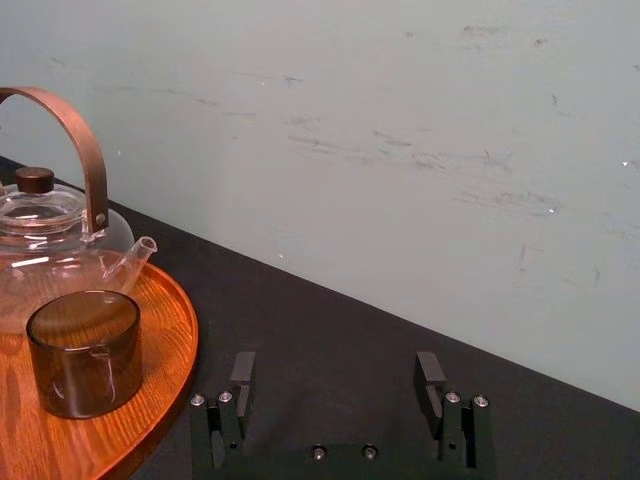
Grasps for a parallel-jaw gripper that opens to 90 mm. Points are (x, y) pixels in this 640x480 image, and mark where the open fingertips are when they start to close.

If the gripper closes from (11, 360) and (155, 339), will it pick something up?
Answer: Yes

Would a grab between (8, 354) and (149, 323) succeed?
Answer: Yes

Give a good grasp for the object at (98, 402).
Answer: [[9, 366], [155, 338]]

